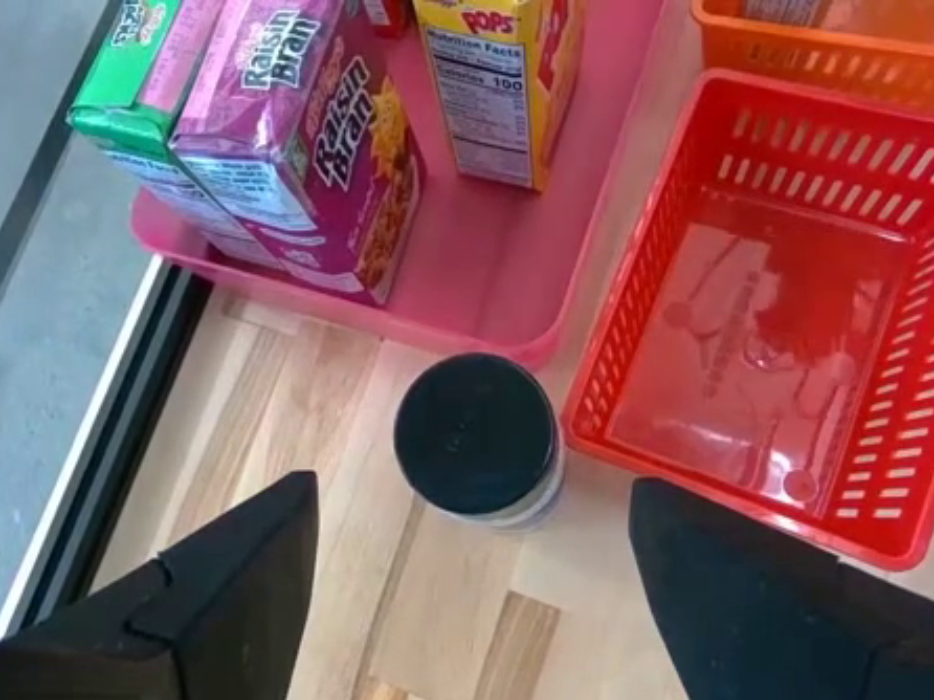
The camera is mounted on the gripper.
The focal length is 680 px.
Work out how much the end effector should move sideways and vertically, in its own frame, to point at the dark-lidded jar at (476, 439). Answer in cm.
0.6 cm right, 2.0 cm down
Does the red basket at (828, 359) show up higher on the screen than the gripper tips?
yes
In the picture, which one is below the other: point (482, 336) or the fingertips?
the fingertips
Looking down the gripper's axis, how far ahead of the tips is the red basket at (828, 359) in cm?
around 16.0 cm
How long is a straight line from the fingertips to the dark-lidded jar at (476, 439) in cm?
around 7.3 cm
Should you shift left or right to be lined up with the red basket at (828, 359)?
right
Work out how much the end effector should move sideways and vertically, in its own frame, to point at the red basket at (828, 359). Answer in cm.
15.4 cm right, 2.7 cm down
